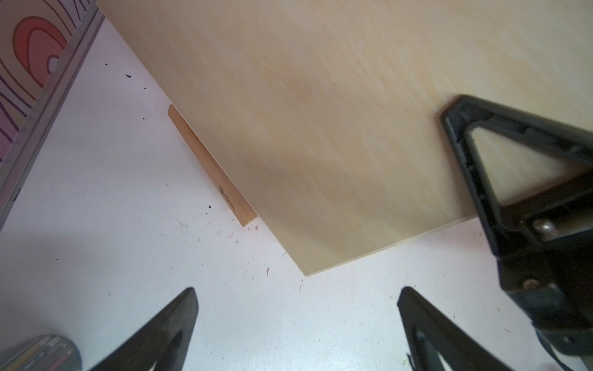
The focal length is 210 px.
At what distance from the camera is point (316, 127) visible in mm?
142

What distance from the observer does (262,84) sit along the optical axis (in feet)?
0.487

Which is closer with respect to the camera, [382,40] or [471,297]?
[382,40]

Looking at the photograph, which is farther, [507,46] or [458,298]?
[458,298]

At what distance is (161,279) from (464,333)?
324mm

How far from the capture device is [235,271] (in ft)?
0.987

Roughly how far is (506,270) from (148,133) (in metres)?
0.428

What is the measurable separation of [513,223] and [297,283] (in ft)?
0.891

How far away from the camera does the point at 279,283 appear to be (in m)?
0.312

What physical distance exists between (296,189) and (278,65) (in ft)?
0.277

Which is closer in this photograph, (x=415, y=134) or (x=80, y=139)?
(x=415, y=134)

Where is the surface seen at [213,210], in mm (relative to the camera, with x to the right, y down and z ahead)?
(-129, 40, 319)

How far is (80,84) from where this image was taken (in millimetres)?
325

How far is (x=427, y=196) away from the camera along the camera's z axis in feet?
0.418

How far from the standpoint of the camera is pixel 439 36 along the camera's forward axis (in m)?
0.100

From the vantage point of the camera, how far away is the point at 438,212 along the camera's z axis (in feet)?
0.421

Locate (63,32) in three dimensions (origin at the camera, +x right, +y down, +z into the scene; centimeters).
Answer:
(-42.5, -25.5, 37.6)

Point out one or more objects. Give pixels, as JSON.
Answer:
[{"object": "pencil tin", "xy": [39, 353]}]
